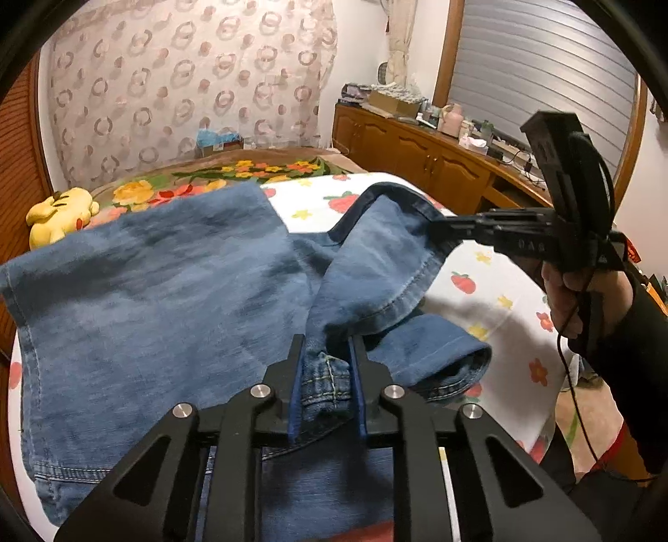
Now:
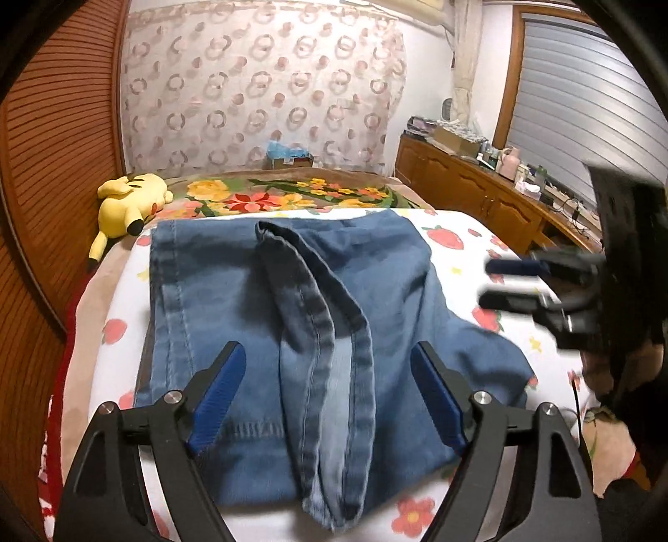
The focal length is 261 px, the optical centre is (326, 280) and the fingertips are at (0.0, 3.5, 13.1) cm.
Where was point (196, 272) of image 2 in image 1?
[35, 311]
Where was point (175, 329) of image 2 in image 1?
[32, 370]
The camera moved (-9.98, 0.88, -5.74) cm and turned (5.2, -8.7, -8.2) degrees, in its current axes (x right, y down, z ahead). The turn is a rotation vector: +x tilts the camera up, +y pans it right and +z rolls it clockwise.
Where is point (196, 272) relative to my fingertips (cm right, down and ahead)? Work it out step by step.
Same point in image 1: (35, 311)
Lens distortion: too large to triangulate
Depth ≈ 18.6 cm
Right of the camera ≈ -10.2 cm
Down from the camera ≈ -0.6 cm
Offset = (right, down, depth) − fingertips = (-10.2, -0.6, 18.6) − (0.0, 3.5, 13.1) = (-10.2, -4.1, 5.5) cm
Between the fingers? no
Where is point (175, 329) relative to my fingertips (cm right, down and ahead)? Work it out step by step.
Same point in image 1: (32, 370)
Lens distortion: too large to triangulate
Depth ≈ 16.3 cm
Right of the camera ≈ -10.9 cm
Down from the camera ≈ 3.6 cm
Offset = (right, down, depth) − fingertips = (-10.9, 3.6, 16.3) − (0.0, 3.5, 13.1) = (-10.9, 0.1, 3.2) cm
Between the fingers? no
